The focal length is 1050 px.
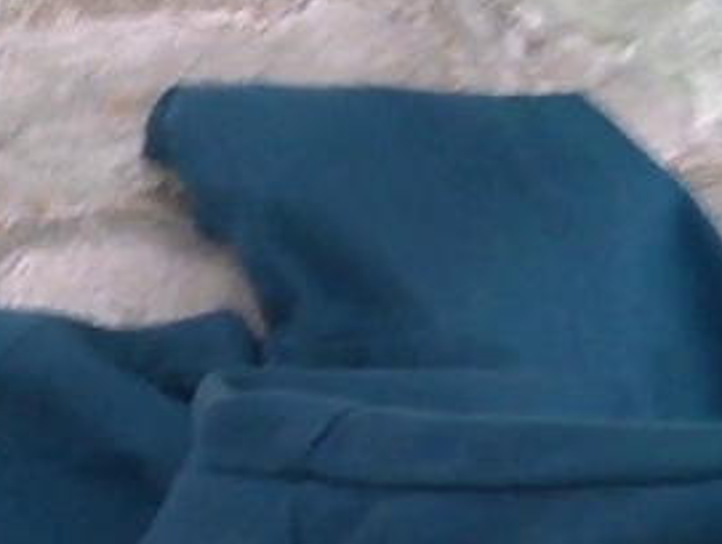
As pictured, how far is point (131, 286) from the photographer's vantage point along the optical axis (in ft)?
1.038

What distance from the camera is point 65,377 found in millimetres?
268

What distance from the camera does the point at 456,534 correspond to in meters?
0.114

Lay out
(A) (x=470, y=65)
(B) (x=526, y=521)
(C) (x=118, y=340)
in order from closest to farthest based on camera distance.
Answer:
(B) (x=526, y=521) → (C) (x=118, y=340) → (A) (x=470, y=65)

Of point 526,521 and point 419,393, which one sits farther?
point 419,393

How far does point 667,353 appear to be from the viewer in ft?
1.052

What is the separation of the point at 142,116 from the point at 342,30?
83 mm

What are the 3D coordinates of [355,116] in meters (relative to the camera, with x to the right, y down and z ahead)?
(-0.002, -0.049, 0.338)

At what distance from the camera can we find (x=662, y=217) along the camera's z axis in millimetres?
343

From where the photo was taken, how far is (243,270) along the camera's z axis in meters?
0.327

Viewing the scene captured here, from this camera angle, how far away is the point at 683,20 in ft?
1.388

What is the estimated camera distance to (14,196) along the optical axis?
326mm

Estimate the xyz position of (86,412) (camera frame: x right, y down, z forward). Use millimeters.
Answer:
(-71, 36, 265)

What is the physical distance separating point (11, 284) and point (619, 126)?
208 millimetres

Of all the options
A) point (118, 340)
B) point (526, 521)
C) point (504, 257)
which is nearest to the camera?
point (526, 521)

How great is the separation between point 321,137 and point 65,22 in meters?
0.109

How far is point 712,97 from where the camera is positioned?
0.403 meters

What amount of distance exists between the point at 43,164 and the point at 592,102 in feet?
0.615

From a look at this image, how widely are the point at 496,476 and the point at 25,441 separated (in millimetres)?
190

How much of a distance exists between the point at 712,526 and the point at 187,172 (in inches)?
9.25

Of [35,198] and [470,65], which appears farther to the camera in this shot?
[470,65]

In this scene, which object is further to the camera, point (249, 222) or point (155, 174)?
point (155, 174)

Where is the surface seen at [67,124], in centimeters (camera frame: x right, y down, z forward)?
(-9.7, -4.8, 34.4)
